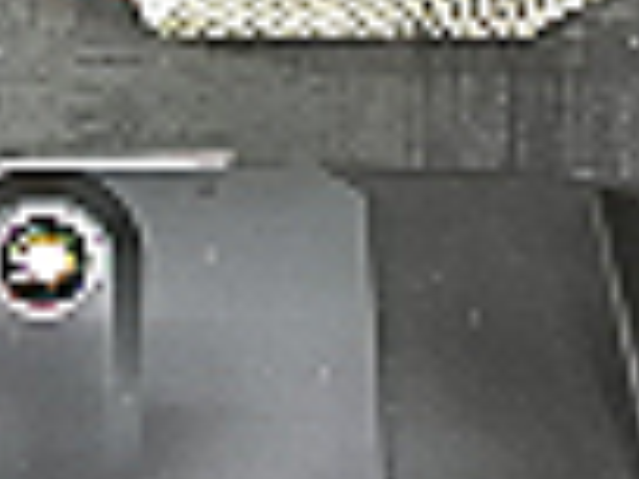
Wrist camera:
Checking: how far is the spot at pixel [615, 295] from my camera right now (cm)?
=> 55.2 centimetres
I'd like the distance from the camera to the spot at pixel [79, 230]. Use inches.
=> 16.3 inches
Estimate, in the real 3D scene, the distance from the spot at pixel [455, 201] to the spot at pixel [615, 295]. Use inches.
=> 4.7 inches
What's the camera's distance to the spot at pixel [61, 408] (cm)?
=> 40.0 centimetres
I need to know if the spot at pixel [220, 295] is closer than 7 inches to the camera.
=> no
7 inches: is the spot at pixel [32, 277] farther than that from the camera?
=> yes
